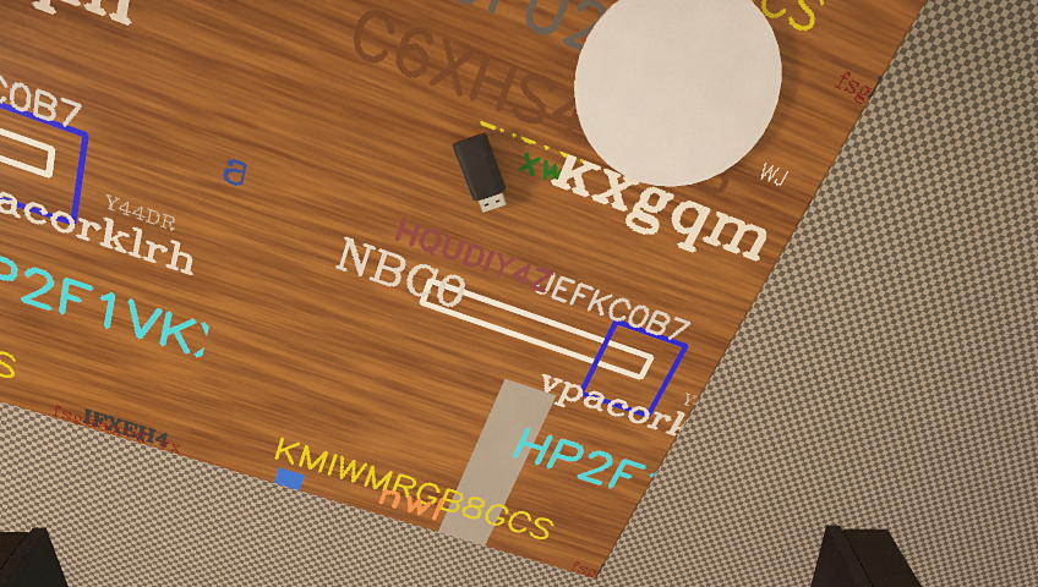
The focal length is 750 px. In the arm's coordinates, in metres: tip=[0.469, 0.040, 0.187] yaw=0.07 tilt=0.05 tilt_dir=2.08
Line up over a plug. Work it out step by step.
Plug: pixel (481, 171)
Spot straight below the gripper: (499, 147)
Error right in the picture ≈ -0.009 m
Error up in the picture ≈ -0.008 m
Picture right, in the arm's axes = (cos(yaw), sin(yaw)) = (cos(0.07), sin(0.07)) = (0.998, 0.070)
Picture up, in the arm's axes = (-sin(yaw), cos(yaw)) = (-0.070, 0.998)
Move = error right × picture right + error up × picture up = -0.009 × (0.998, 0.070) + (-0.008) × (-0.070, 0.998) = (-0.008, -0.009) m
Target = tip + move = (0.469, 0.040) + (-0.008, -0.009) = (0.461, 0.031) m
Distance to move = √((-0.008)² + (-0.009)²) = 0.012 m
Lined up before moving (within 0.02 m)? 0.012 < 0.02, so yes
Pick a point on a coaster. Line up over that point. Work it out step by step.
Coaster: pixel (677, 87)
Spot straight below the gripper: (499, 147)
Error right in the picture ≈ 0.079 m
Error up in the picture ≈ 0.029 m
Picture right, in the arm's axes = (cos(yaw), sin(yaw)) = (cos(0.07), sin(0.07)) = (0.998, 0.070)
Picture up, in the arm's axes = (-sin(yaw), cos(yaw)) = (-0.070, 0.998)
Move = error right × picture right + error up × picture up = 0.079 × (0.998, 0.070) + 0.029 × (-0.070, 0.998) = (0.077, 0.034) m
Target = tip + move = (0.469, 0.040) + (0.077, 0.034) = (0.546, 0.074) m
Distance to move = √(0.077² + 0.034²) = 0.084 m
Lined up before moving (within 0.02 m)? 0.084 ≥ 0.02, so no
